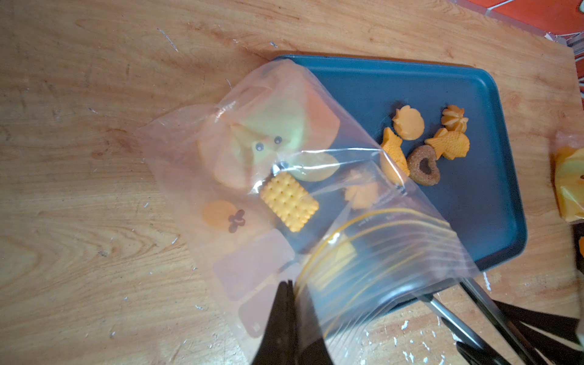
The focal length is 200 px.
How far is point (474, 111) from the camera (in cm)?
31.9
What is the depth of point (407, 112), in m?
0.25
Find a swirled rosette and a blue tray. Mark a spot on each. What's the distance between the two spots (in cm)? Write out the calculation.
Swirled rosette: pixel (454, 119), depth ≈ 28.1 cm
Blue tray: pixel (492, 202), depth ≈ 30.8 cm
Gap in the image plane ≈ 13.5 cm
Depth gap = 30.8 − 28.1 = 2.7 cm
Straight-line distance = √(gap in the image plane² + depth gap²) = √(13.5² + 2.7²) = 13.8 cm
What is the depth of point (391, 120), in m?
0.26
